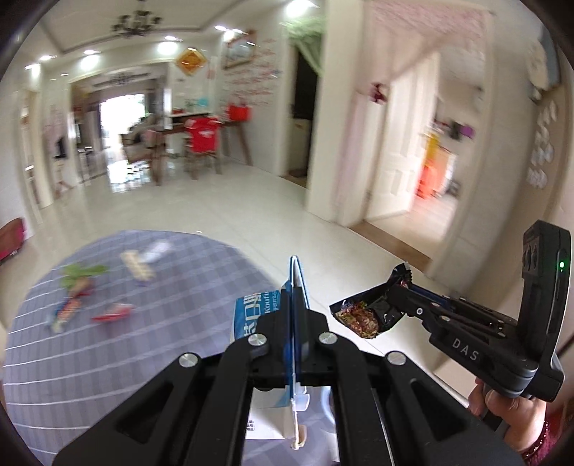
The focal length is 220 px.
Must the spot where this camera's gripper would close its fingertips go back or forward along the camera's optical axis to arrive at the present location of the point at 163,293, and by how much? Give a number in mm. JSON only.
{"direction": "forward", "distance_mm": 140}

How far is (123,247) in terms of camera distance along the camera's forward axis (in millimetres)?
343

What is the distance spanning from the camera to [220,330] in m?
0.237

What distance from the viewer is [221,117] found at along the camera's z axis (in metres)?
2.862

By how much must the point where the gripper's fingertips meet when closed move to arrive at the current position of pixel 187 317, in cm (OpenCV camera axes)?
(-12.7, 6.4, 11.5)

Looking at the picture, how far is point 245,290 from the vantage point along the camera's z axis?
0.296 meters

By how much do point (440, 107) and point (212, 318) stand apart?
4318 millimetres

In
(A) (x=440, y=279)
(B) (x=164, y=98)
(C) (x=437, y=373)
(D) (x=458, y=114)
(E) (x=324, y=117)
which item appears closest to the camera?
(C) (x=437, y=373)

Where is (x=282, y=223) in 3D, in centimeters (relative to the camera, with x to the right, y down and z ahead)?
(-5.2, -13.4, 182.4)

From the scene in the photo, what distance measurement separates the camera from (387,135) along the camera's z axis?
1.541m

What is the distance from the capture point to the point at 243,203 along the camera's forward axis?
6.819ft

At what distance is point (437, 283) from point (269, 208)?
5.152ft

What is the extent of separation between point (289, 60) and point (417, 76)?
4.834 feet

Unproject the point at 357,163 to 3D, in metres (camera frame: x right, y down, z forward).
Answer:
(0.517, -0.569, 1.527)

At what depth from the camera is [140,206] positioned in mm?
1911

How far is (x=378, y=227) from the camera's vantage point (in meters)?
1.913

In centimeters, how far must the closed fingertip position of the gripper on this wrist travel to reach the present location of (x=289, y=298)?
2.0

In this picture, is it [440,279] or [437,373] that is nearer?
[437,373]

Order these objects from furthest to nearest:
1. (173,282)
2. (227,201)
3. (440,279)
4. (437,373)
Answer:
(227,201)
(440,279)
(437,373)
(173,282)

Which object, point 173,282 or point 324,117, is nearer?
point 173,282

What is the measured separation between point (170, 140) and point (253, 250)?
3.308m

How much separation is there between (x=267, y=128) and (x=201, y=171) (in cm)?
109.7

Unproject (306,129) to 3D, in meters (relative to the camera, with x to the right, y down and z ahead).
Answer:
(0.242, -1.492, 2.732)

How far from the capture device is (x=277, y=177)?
9.029ft

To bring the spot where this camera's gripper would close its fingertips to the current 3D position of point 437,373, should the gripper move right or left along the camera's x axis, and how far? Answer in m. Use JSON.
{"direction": "right", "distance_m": 0.722}

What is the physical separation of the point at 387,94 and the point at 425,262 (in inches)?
54.03

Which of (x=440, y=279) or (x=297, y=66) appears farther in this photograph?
(x=297, y=66)
